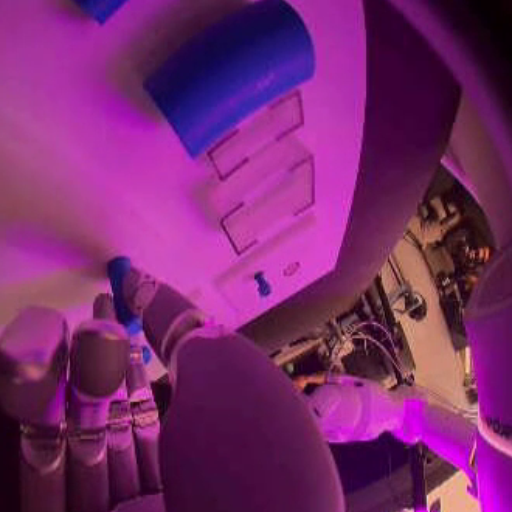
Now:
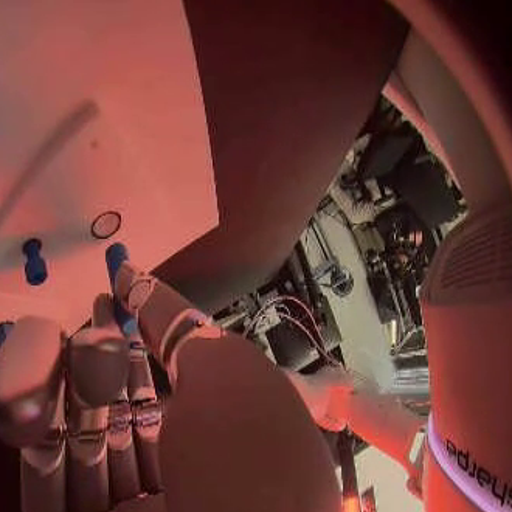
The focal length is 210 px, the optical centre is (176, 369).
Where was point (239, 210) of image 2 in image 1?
[347, 257]
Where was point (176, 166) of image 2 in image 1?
[328, 238]
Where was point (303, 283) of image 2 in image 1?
[380, 308]
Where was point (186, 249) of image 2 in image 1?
[312, 283]
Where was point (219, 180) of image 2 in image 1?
[343, 242]
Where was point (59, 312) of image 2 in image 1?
[232, 319]
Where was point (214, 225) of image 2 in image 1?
[332, 268]
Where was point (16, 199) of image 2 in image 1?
[269, 247]
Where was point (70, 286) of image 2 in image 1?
[251, 301]
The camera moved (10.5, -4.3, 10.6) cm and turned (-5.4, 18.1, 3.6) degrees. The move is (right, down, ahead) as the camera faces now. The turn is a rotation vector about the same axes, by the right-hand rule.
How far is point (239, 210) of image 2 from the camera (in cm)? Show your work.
Same point in image 1: (347, 257)
Lens distortion: too large to triangulate
Estimated depth: about 20.4 cm
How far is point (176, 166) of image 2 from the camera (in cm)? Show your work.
Same point in image 1: (328, 238)
Lens distortion: too large to triangulate
Estimated depth: about 11.8 cm
